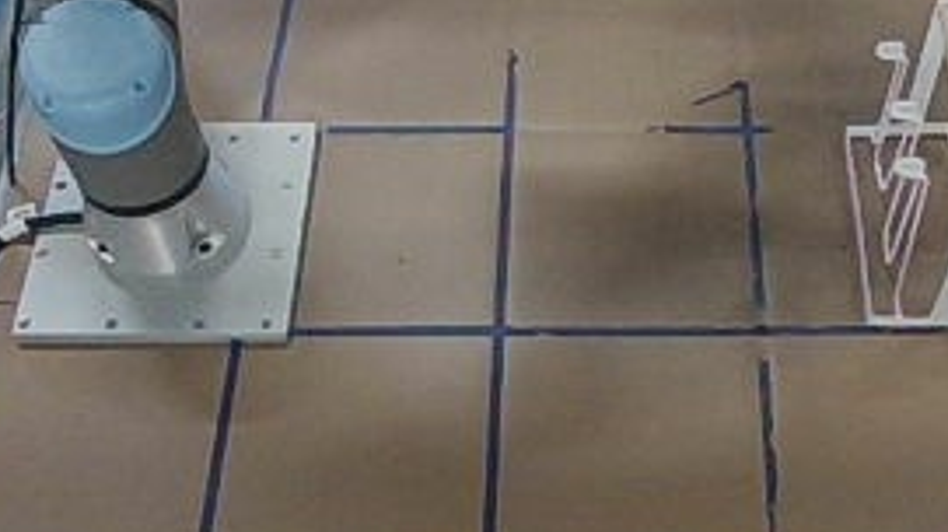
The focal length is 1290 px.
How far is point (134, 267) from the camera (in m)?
1.18
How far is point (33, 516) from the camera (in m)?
1.09
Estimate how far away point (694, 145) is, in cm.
129.0
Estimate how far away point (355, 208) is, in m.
1.25
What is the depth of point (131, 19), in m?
1.04
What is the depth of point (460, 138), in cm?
129.7
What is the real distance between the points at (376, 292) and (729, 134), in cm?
38.7
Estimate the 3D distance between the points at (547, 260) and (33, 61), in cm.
46.3
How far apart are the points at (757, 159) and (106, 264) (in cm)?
62.5
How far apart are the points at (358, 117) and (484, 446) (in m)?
0.40
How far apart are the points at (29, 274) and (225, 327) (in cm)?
19.7
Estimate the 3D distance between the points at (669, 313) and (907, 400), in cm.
22.8
